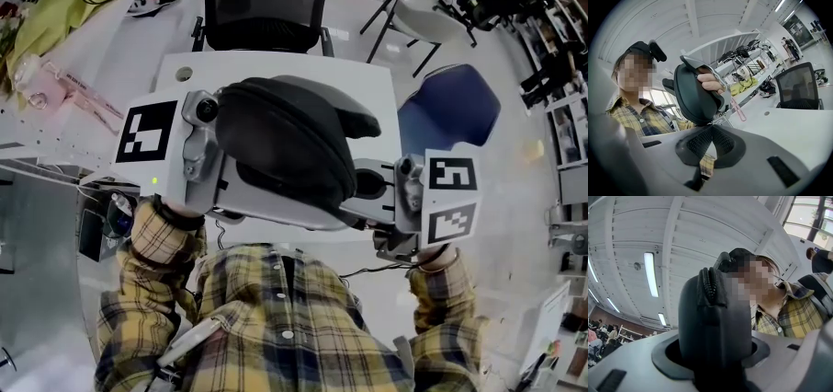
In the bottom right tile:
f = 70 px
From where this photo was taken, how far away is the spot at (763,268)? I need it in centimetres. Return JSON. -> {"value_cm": 21.4}
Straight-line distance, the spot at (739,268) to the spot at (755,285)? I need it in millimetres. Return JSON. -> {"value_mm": 81}
